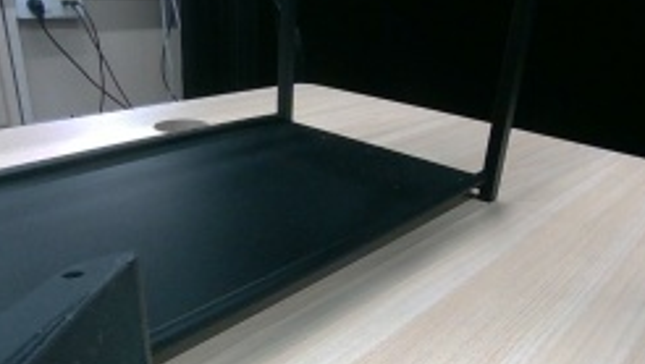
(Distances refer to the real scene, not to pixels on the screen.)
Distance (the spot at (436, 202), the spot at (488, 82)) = 90 cm
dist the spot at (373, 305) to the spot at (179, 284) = 9 cm
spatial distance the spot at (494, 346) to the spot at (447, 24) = 108 cm
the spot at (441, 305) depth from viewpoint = 27 cm
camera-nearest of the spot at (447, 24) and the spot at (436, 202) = The spot at (436, 202)
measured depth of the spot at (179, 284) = 26 cm
